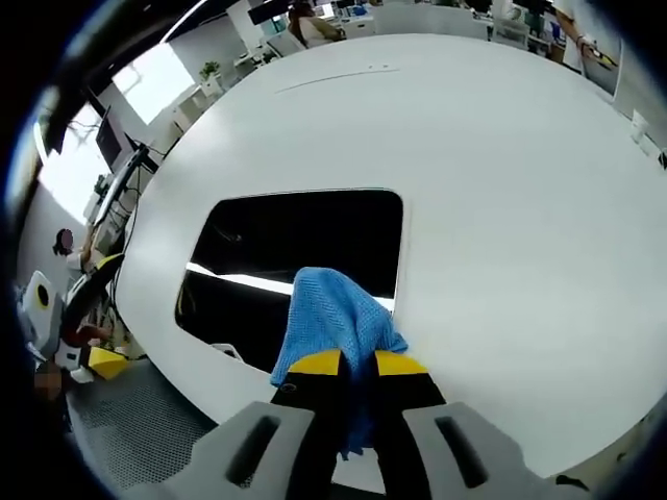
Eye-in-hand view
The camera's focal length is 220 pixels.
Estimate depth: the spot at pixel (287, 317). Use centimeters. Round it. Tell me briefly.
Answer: 15 cm.
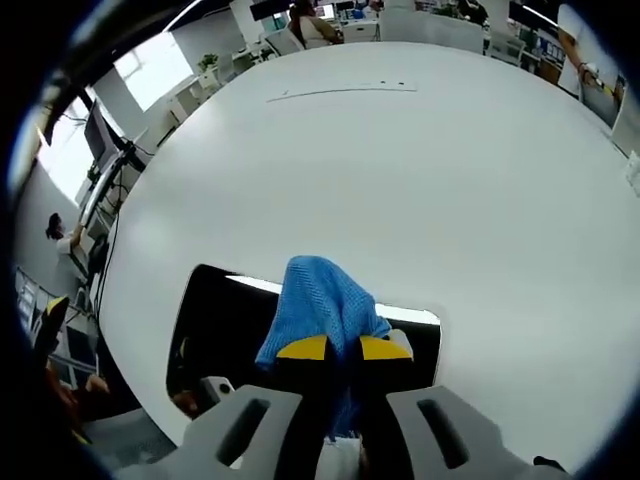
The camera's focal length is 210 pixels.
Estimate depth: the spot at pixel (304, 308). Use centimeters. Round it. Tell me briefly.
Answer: 12 cm.
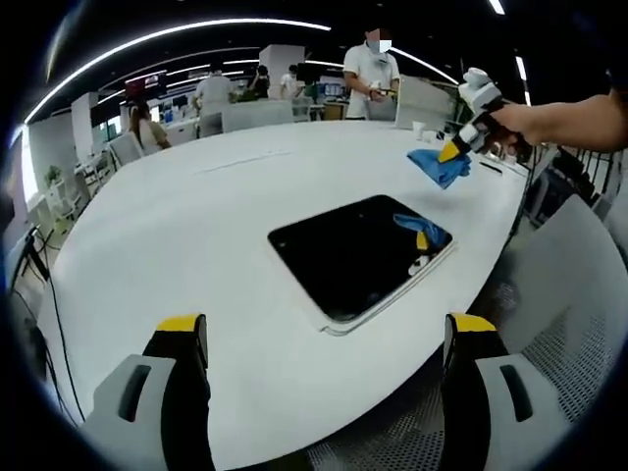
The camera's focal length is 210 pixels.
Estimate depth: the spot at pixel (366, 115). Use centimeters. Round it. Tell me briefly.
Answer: 157 cm.
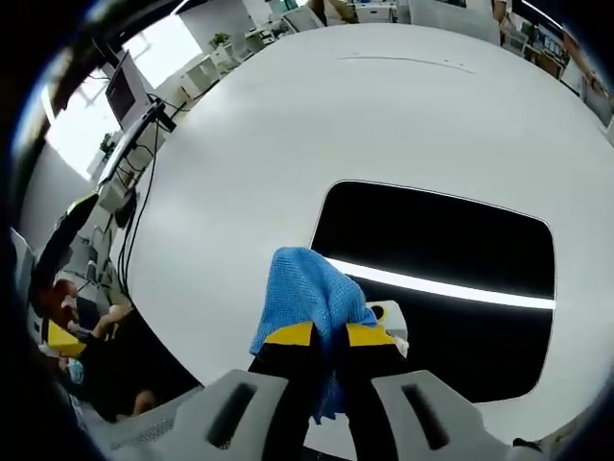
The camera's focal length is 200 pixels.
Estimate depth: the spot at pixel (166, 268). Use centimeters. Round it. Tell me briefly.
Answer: 21 cm.
